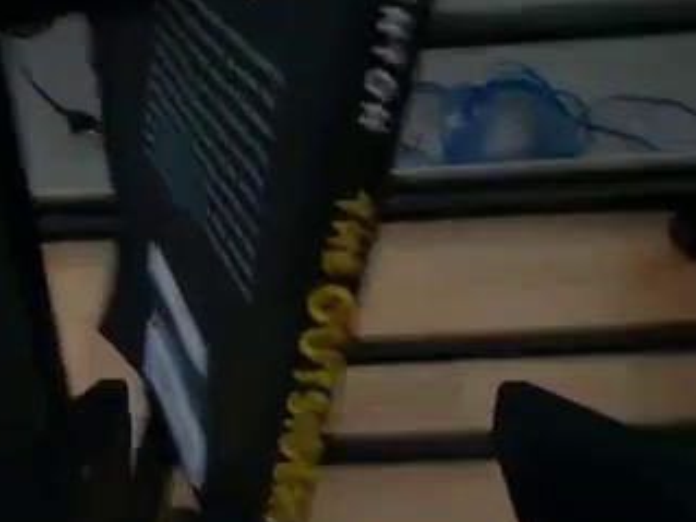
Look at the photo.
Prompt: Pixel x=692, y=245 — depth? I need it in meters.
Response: 0.389 m.

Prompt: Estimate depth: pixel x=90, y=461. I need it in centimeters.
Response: 7.9 cm.

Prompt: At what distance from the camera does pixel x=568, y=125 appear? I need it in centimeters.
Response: 128.5 cm.

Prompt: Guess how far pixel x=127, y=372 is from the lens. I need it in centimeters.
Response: 35.6 cm.

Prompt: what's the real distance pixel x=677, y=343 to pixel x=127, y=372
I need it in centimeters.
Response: 27.5 cm.

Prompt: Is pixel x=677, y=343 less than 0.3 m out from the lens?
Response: No.

